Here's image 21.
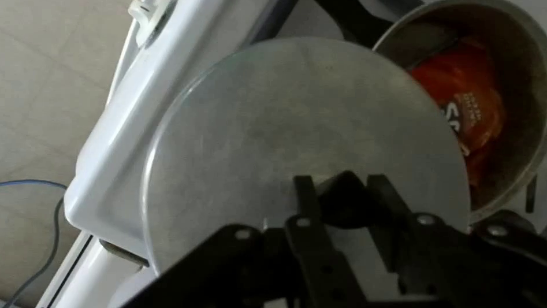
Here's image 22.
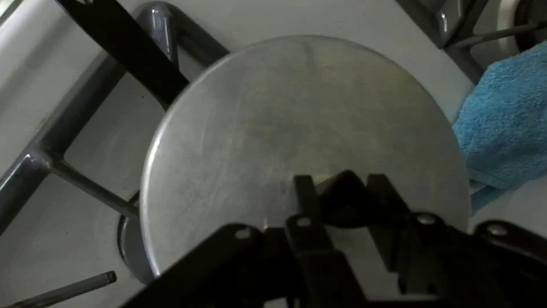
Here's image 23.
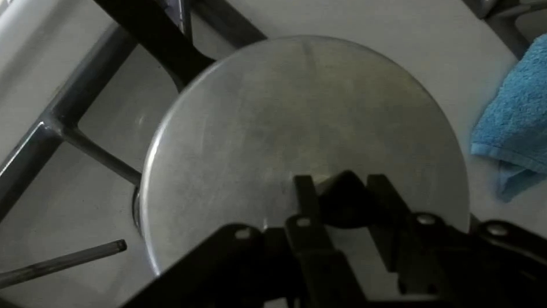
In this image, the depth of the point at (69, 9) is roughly 26.2 cm.
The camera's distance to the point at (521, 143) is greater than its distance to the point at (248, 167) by 20.1 cm.
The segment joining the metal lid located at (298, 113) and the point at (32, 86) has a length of 18.1 cm.
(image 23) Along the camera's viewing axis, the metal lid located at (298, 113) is 18.1 cm out.
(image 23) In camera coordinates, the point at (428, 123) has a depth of 20.0 cm.
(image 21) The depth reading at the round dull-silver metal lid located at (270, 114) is 18.4 cm.
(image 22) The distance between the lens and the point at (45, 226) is 28.1 cm.
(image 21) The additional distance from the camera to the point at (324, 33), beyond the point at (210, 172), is 17.4 cm.
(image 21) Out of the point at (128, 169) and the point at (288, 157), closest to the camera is the point at (288, 157).
